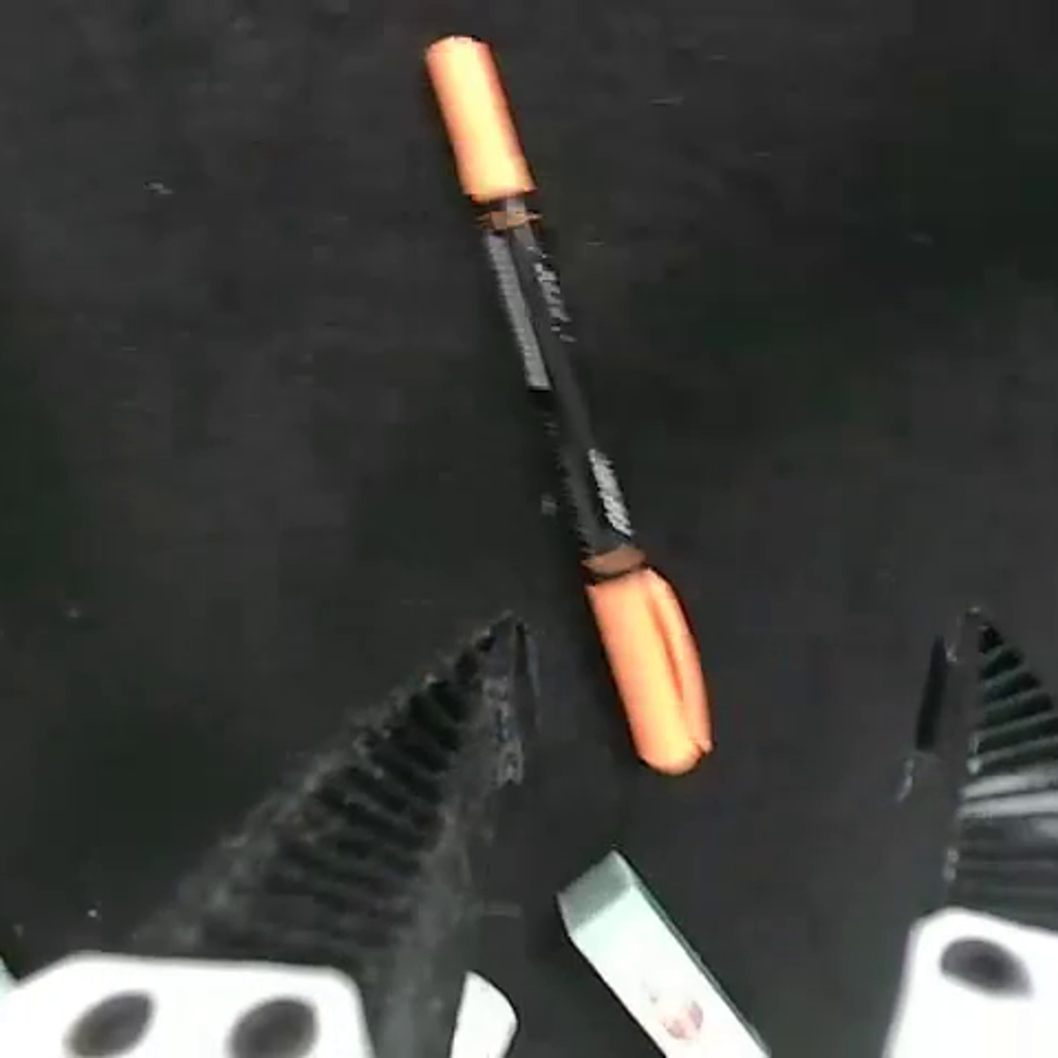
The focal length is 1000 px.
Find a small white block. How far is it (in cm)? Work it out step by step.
Location: (651, 970)
Edge pixels: (623, 1004), (693, 951)
Apparent size = sqrt((693 - 623)^2 + (1004 - 951)^2) = 88 px
Actual size: about 1.8 cm
Depth = focal length * actual size / apparent size = 1000 * 1.8 / 88 = 20.5 cm
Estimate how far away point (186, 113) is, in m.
0.172
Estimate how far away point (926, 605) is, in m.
0.237
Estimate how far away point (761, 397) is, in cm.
21.5
